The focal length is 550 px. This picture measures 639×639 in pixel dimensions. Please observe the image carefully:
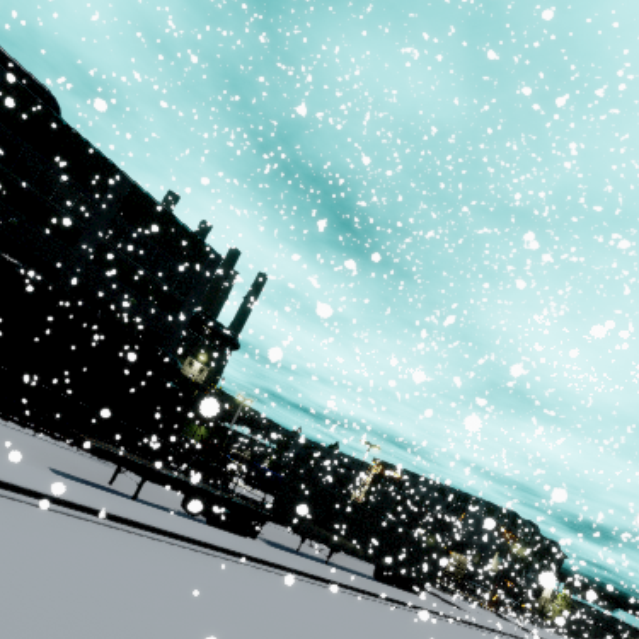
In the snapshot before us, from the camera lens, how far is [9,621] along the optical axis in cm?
637

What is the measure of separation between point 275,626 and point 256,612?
62 centimetres

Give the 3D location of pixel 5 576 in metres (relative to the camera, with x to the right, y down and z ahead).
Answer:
(-4.83, 3.96, 7.66)

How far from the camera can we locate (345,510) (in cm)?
2858

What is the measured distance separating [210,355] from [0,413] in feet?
117

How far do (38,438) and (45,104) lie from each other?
59.9 feet

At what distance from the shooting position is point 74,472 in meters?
20.2

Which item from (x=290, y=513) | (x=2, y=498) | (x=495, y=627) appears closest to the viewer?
(x=2, y=498)

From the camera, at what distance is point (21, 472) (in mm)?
13790

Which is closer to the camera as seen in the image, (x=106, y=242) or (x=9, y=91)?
(x=9, y=91)

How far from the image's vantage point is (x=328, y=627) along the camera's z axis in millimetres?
14282

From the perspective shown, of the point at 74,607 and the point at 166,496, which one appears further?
the point at 166,496

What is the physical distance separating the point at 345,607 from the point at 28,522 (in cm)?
1224

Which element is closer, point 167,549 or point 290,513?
point 167,549

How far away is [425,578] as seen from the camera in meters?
35.4

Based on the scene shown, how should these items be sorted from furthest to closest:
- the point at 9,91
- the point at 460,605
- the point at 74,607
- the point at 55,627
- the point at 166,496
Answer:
the point at 460,605 > the point at 9,91 > the point at 166,496 > the point at 74,607 > the point at 55,627

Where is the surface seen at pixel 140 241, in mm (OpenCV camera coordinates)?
(-11444, -4652, 35129)

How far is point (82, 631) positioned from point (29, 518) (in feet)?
16.4

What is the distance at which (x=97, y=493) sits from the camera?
52.7 feet

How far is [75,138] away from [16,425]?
1715 centimetres

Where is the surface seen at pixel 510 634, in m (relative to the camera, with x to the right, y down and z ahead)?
(14.25, 23.79, 38.44)

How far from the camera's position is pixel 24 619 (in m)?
6.61

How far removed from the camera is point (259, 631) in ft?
36.1
